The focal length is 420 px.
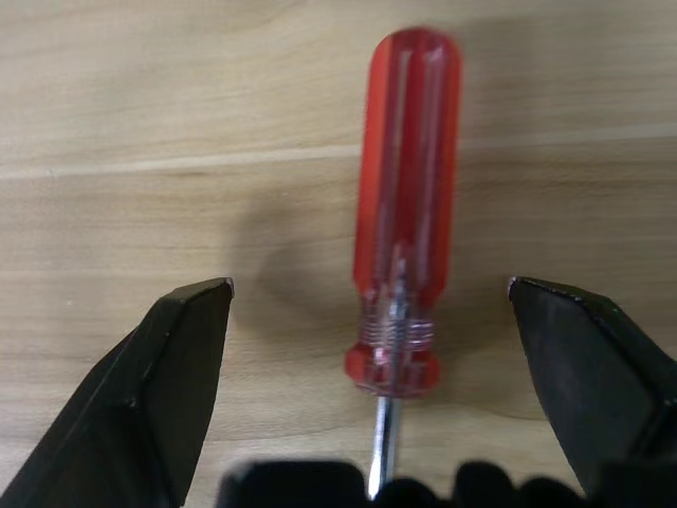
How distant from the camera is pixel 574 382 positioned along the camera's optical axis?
0.252 ft

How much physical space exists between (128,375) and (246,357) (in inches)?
2.01

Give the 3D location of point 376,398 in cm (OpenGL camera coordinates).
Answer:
(0.9, -3.7, -10.7)

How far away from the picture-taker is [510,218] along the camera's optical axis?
0.106m

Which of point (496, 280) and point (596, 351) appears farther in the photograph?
point (496, 280)

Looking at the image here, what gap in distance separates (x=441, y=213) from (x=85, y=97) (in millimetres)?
114

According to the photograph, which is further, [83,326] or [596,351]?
[83,326]

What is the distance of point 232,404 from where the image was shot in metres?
0.112

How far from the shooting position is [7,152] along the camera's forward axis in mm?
131

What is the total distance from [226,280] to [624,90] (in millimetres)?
112

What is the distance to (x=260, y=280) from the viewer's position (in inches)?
4.48

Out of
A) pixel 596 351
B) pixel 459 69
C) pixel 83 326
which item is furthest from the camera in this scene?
pixel 83 326

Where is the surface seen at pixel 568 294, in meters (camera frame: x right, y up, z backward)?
(0.044, -0.007, -0.080)

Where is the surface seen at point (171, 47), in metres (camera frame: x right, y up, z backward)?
(-0.051, 0.063, -0.124)

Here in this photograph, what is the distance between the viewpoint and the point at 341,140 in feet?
0.372

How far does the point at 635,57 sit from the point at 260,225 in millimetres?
107

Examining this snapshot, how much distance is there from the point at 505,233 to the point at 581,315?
0.036 metres

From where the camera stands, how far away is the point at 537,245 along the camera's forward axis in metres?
0.105

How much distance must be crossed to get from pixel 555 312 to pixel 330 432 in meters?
0.062

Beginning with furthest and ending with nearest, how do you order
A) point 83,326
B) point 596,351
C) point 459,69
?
point 83,326
point 459,69
point 596,351

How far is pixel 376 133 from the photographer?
99 millimetres

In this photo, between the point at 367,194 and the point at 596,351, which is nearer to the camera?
the point at 596,351

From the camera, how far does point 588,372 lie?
73 mm
